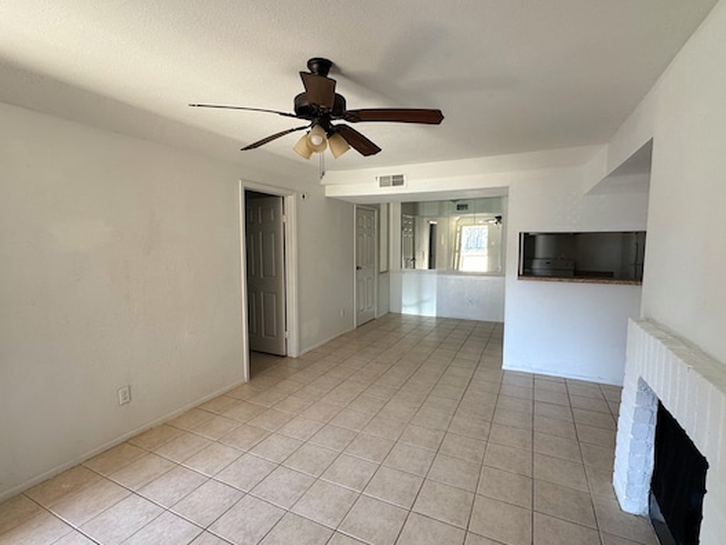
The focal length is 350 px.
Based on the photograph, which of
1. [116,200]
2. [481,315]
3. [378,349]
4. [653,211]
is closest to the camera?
[653,211]

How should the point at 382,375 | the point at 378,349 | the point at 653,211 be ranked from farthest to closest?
the point at 378,349
the point at 382,375
the point at 653,211

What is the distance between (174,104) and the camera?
2064 mm

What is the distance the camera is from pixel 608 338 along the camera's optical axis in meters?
3.49

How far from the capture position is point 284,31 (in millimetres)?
1372

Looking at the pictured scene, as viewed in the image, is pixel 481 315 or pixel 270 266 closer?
pixel 270 266

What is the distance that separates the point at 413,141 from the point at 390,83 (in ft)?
3.72

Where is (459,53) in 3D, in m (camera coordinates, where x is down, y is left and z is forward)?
(-0.98, -0.43, 1.55)

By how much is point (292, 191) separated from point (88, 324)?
233cm

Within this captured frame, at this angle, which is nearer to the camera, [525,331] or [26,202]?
[26,202]

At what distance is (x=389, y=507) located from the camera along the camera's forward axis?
73.0 inches

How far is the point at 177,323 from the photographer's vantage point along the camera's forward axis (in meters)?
2.78

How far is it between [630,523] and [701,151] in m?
1.78

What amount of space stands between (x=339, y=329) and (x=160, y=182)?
3.14 meters

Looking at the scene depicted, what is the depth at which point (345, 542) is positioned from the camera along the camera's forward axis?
5.35 feet

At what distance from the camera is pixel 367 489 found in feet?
6.53

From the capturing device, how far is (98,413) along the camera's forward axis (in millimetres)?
2286

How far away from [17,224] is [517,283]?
4.08 metres

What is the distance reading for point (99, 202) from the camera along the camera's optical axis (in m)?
2.22

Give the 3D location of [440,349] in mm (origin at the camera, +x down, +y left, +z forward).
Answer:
(1012, -1002, 4542)

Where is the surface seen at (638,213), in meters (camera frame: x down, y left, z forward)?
(-0.55, -2.57, 3.29)

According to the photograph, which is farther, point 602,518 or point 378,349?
point 378,349

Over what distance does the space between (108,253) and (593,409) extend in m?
3.95
